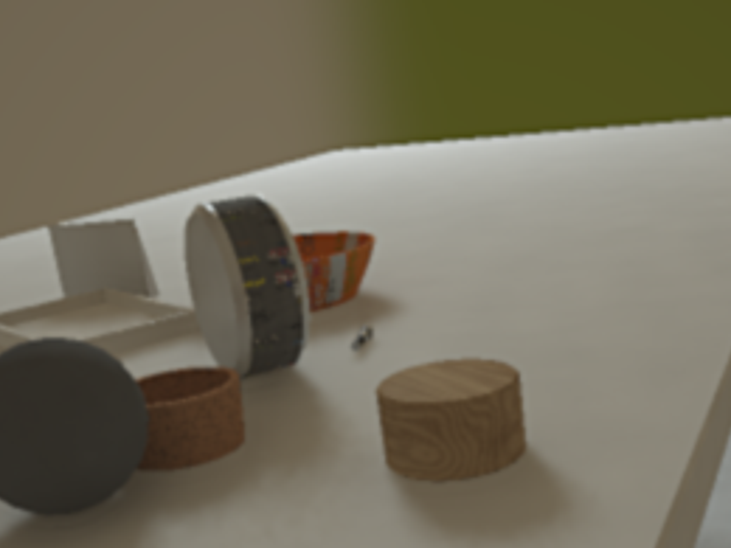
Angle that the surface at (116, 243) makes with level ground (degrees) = 90
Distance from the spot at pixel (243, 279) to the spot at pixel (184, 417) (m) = 0.093
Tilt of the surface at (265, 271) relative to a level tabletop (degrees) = 72
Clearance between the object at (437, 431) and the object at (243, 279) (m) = 0.104
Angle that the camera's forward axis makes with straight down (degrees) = 79
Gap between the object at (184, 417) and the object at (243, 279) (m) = 0.039
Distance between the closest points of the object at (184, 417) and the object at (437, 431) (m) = 0.064
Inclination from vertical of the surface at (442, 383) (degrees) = 90
